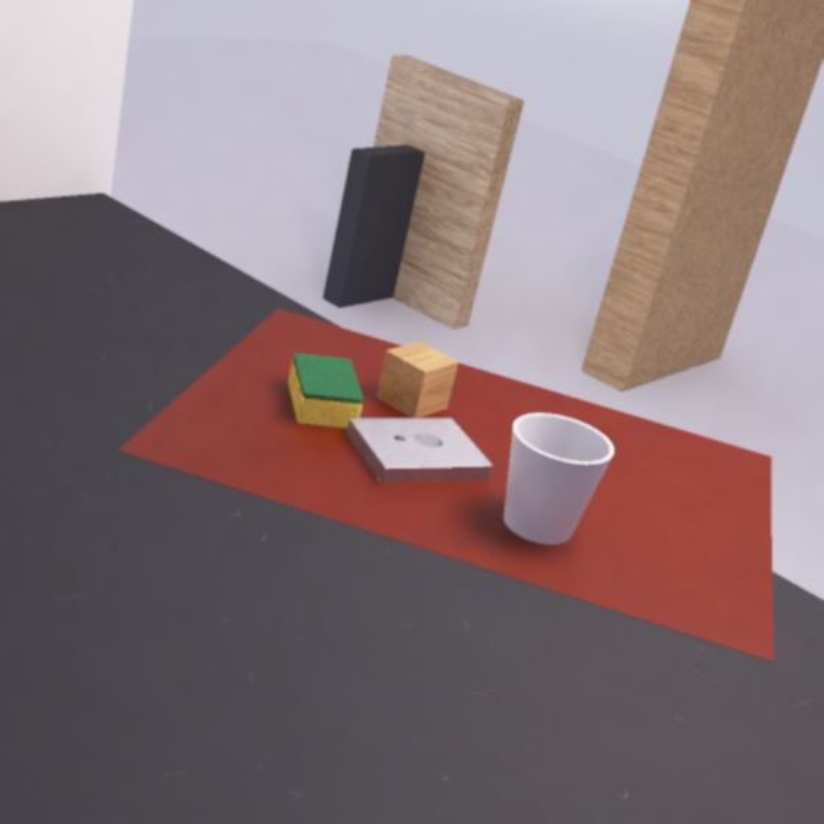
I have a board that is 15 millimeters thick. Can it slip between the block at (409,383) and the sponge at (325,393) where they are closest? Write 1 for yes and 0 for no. 1
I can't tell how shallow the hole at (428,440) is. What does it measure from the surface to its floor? 6 millimeters.
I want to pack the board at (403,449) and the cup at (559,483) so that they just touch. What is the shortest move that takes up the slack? 43 millimeters.
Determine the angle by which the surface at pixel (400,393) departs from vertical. 0 degrees.
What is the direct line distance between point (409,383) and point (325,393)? 101 millimeters.
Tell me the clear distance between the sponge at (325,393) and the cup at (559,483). 167 millimeters.
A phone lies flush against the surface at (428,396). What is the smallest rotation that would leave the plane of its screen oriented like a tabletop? 90 degrees.
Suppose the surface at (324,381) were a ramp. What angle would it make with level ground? 0 degrees.
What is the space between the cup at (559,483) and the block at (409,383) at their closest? 159 millimeters.
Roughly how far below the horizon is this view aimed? 25 degrees.
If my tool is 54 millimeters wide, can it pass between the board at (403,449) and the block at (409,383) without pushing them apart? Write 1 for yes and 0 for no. 0
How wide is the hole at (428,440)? 28 millimeters.
